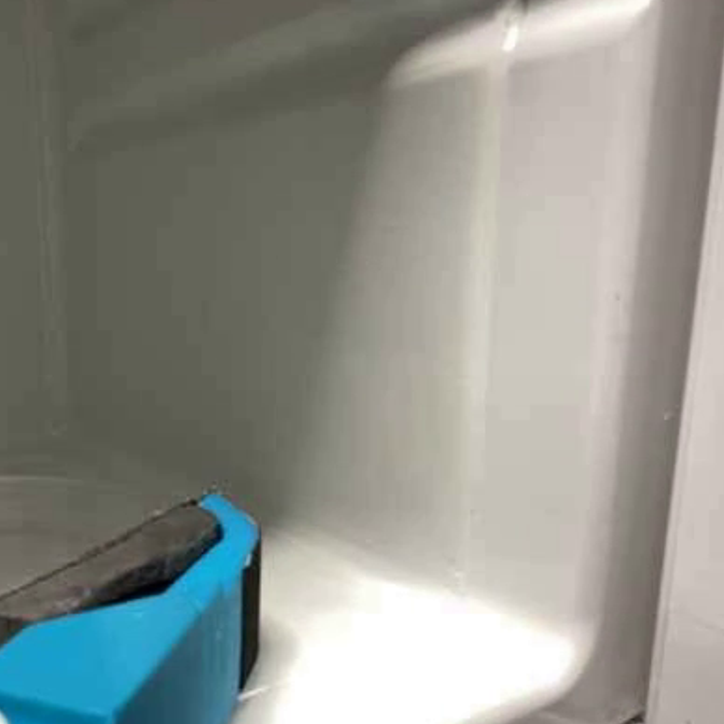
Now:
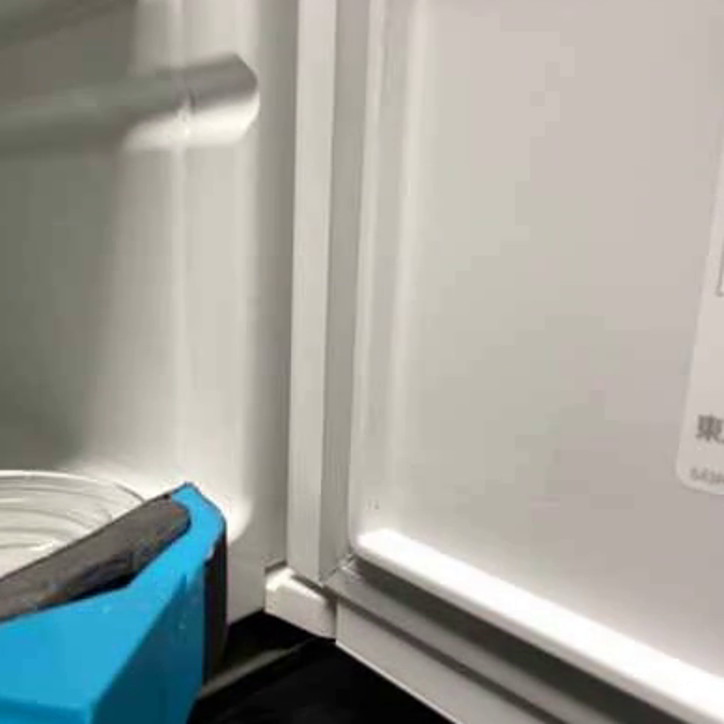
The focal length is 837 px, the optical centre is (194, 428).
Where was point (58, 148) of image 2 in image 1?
[283, 101]
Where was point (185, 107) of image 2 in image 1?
[511, 3]
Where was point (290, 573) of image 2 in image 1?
out of view
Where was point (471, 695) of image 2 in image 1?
out of view
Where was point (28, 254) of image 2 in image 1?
[228, 253]
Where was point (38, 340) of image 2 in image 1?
[234, 367]
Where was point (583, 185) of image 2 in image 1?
out of view
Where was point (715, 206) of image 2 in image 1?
out of view
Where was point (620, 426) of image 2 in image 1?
out of view
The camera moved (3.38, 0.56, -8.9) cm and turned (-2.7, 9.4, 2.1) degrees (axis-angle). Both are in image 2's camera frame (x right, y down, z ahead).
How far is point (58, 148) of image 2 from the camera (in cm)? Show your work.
Match in image 1: (283, 101)
Lens distortion: small
With the camera's turn undone = (283, 101) rotated by (2.7, -9.4, -2.1) degrees = (133, 55)
Shift in y = 55 - 148 = -93 px
Pixels from centre = 55 - 428 = -373 px
Depth = (focal length * move down - pixels from centre * move ahead) / shift = (837 * 0.56 - (-373) * (-8.9)) / (-93) = (468.72 - 3319.7) / (-93) = -2850.98 / (-93) = 30.7 cm
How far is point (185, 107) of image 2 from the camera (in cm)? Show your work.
Match in image 1: (511, 3)
Lens distortion: small
With the camera's turn undone = (511, 3) rotated by (2.7, -9.4, -2.1) degrees = (352, -36)
Shift in x = 352 - 185 = 167 px
Pixels from centre = 352 - 194 = 158 px
Depth = (focal length * move right - pixels from centre * move ahead) / shift = (837 * 3.38 - 158 * (-8.9)) / 167 = (2829.06 - (-1406.2)) / 167 = 4235.26 / 167 = 25.4 cm
